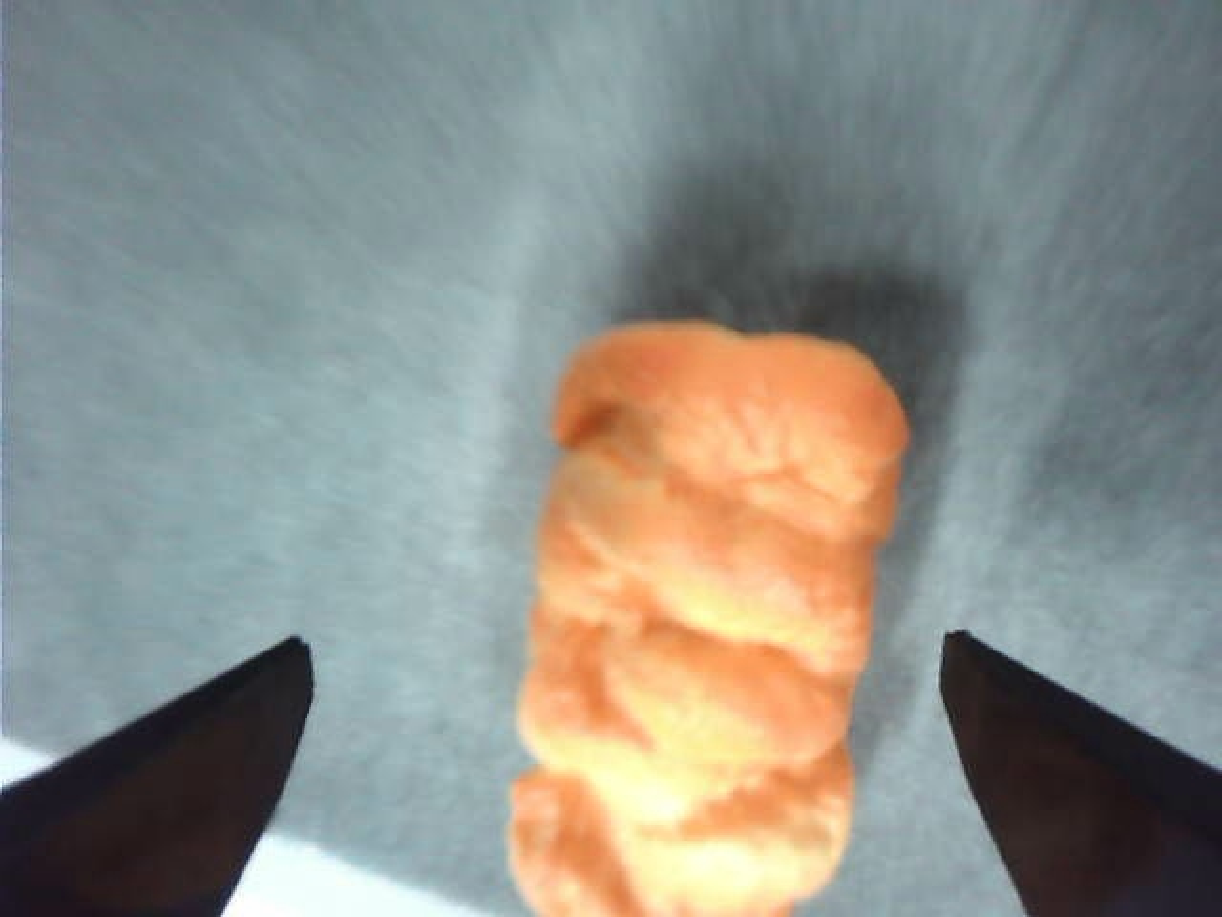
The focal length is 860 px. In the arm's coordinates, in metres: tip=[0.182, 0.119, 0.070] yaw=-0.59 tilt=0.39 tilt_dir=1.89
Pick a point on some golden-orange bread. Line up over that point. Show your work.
Golden-orange bread: at (707, 612)
Spot straight below the gripper: (637, 657)
Gap right in the image ≈ 0.011 m
Gap up in the image ≈ 0.007 m
Image right, in the arm's axes = (cos(yaw), sin(yaw)) = (cos(-0.59), sin(-0.59)) = (0.831, -0.556)
Image up, in the arm's axes = (-sin(yaw), cos(yaw)) = (0.556, 0.831)
Move = gap right · image right + gap up · image up = 0.011 · (0.831, -0.556) + 0.007 · (0.556, 0.831) = (0.013, 0.000) m
Target = tip + move = (0.182, 0.119) + (0.013, 0.000) = (0.195, 0.119) m
Length of the move = √(0.013² + 0.000²) = 0.013 m
Lined up before the move (within 0.02 m)? 0.013 < 0.02, so yes
